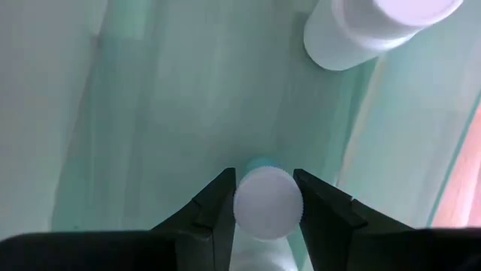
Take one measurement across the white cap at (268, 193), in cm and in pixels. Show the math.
Real span ≈ 2.6 cm
Edge pixels: (268, 166), (268, 239)
Apparent span = 239 - 166 = 73 px
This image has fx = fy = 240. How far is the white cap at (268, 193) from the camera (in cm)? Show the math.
Distance = focal length · real span / apparent span = 240 · 2.6 / 73 = 8.5 cm
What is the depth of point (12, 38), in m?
0.140
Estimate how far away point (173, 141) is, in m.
0.147
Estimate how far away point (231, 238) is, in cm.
8.6
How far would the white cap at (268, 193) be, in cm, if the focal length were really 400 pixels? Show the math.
Distance = focal length · real span / apparent span = 400 · 2.6 / 73 = 14.2 cm
